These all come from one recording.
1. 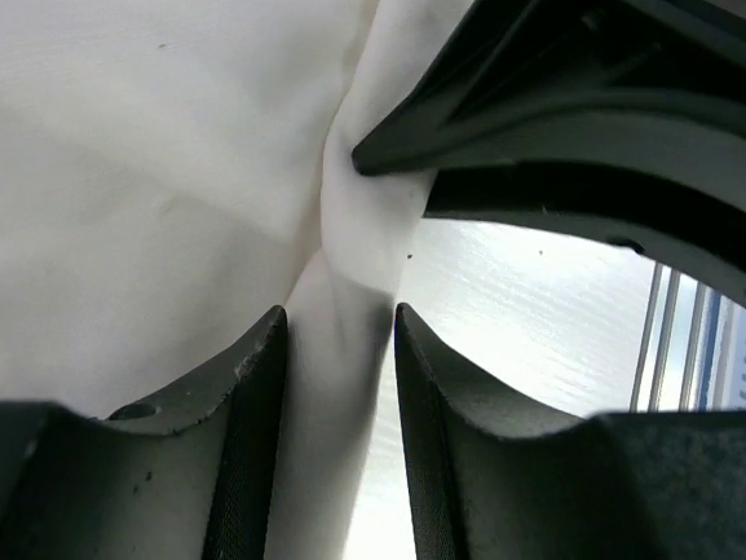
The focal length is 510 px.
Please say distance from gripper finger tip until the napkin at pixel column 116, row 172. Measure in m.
0.076 metres.
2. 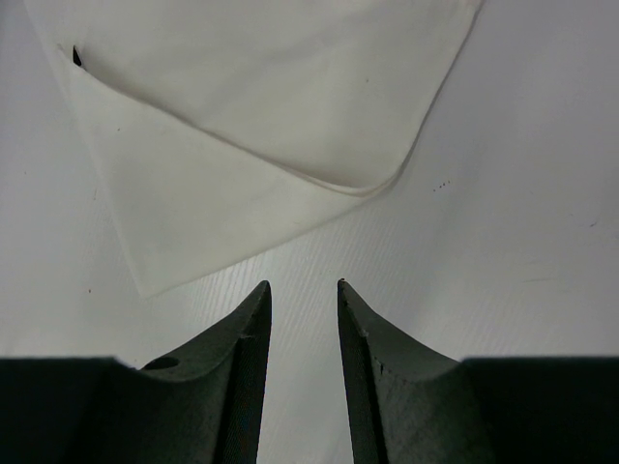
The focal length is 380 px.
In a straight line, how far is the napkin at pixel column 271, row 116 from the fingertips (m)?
0.198 metres.
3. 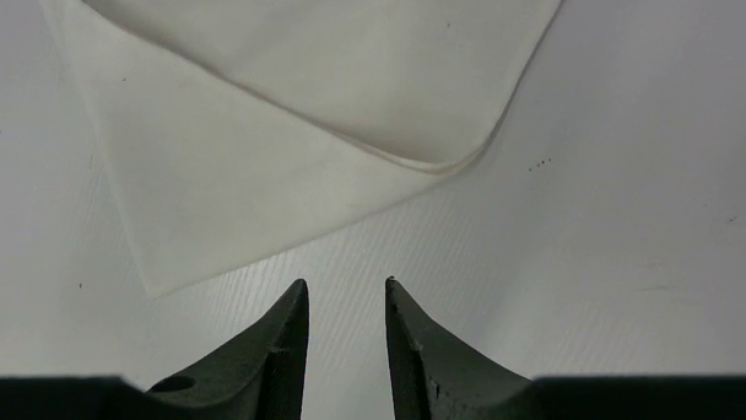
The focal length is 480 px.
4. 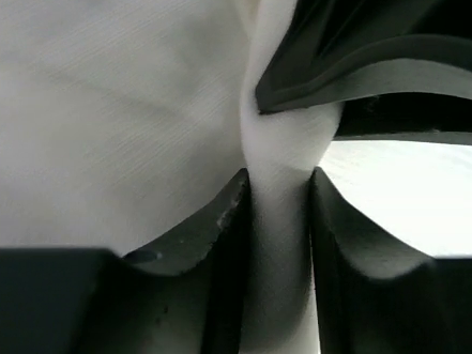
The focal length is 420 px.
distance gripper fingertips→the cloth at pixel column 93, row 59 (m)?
0.072 metres.
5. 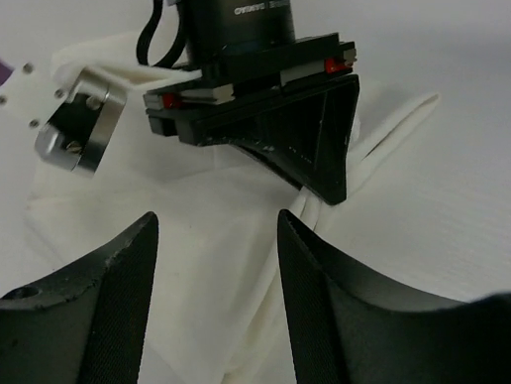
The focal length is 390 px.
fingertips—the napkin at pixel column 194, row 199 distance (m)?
0.139 metres.
